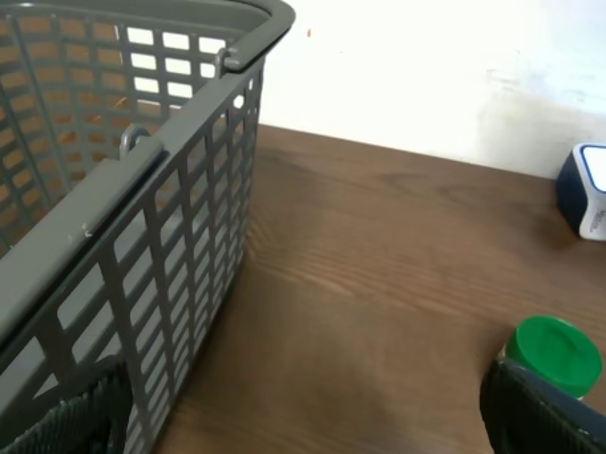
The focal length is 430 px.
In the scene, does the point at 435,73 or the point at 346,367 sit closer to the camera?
the point at 346,367

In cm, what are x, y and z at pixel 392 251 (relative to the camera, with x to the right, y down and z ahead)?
(11.0, 3.0, 53.2)

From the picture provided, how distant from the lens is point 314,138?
2.445 ft

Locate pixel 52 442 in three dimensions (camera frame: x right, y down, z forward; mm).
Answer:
(-42, 36, 71)

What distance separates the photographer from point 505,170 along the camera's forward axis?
27.62 inches

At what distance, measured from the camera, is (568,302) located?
48.9cm

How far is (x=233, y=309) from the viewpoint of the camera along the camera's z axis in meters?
0.444

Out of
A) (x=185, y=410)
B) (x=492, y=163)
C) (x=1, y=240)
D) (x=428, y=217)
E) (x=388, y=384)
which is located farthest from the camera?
(x=492, y=163)

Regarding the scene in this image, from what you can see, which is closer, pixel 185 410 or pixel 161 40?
pixel 185 410

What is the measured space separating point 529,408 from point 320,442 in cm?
31.3

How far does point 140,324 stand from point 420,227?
0.429m

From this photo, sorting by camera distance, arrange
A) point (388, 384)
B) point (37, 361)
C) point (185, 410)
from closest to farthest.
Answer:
point (37, 361)
point (185, 410)
point (388, 384)

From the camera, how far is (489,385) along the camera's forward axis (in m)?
0.091

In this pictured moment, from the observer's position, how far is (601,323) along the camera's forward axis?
46.8 cm

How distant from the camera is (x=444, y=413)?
0.377 m

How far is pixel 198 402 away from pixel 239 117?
0.791ft

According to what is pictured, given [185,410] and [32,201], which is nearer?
[185,410]

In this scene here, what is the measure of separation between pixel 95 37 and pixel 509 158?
609mm

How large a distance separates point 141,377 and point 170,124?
14.6cm

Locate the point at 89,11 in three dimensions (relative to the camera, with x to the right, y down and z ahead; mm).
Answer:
(-199, -201, 398)

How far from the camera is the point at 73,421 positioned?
0.077 m

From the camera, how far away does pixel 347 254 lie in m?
0.524

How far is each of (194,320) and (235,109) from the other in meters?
0.159
